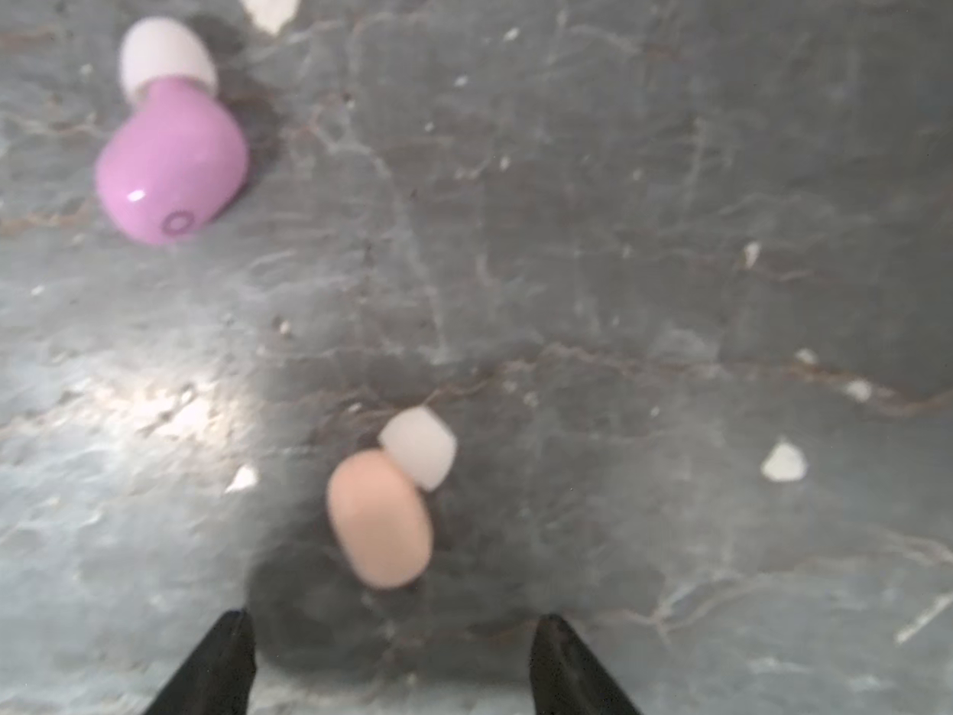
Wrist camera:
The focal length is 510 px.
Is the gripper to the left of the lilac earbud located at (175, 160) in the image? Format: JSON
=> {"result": false}
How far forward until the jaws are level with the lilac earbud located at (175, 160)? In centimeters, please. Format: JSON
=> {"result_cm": 0.7}
